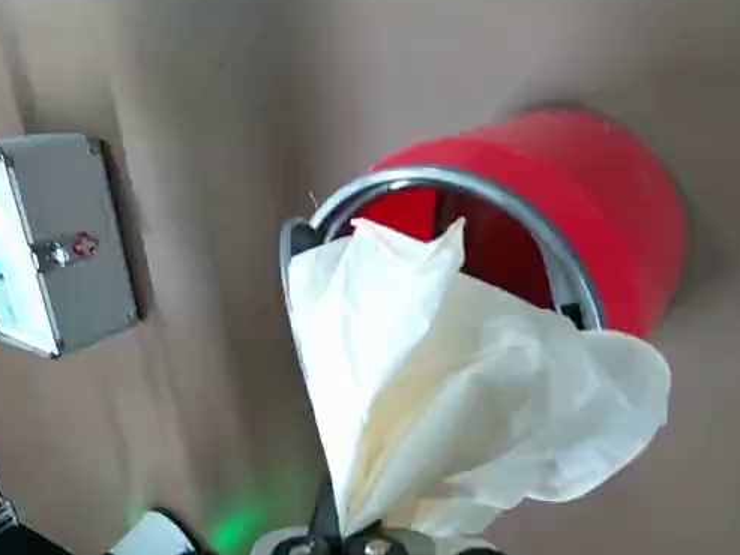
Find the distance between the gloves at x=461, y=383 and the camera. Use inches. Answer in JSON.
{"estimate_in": 5.3}
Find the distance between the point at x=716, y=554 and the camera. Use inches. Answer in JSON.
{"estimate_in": 17.2}
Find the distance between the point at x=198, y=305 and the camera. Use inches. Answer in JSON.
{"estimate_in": 27.5}
